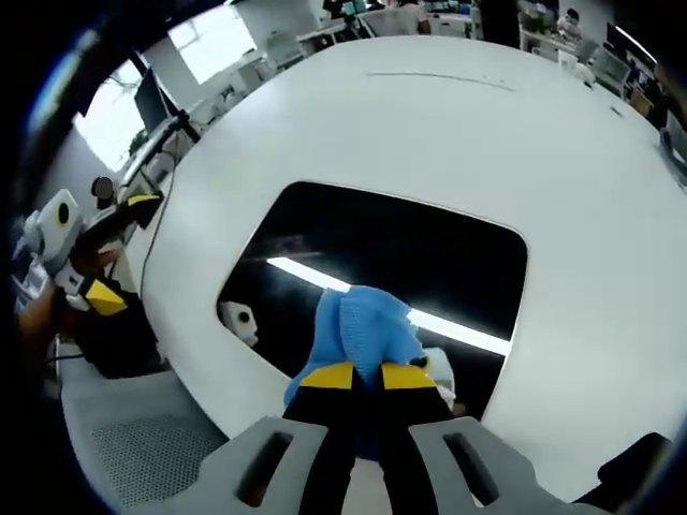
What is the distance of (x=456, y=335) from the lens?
4.87 inches

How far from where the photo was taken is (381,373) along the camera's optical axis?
0.10m

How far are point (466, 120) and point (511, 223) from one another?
0.518 feet

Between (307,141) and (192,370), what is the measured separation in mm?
305

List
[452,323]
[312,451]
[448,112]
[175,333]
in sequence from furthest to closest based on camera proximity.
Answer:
[448,112]
[175,333]
[452,323]
[312,451]

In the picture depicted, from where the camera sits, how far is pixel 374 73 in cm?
34.9

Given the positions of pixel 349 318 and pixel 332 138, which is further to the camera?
pixel 332 138

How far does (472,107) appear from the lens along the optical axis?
225mm

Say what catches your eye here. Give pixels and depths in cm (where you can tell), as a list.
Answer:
- dark rectangular mirror (397,258)
- grey mesh chair seat (140,456)
- round white table (451,129): 21.1 cm
- blue cleaning cloth (367,327): 10.5 cm

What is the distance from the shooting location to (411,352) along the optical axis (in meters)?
0.11

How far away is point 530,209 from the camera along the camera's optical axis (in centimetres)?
14.7

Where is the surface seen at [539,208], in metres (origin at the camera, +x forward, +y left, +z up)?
(0.145, -0.159, 0.047)

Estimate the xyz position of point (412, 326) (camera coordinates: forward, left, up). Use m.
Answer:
(0.114, -0.030, -0.034)

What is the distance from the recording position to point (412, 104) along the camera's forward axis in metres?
0.25

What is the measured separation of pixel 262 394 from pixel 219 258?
149mm

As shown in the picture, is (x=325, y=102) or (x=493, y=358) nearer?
(x=493, y=358)

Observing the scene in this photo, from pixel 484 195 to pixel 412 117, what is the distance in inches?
5.89

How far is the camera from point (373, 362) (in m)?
0.10
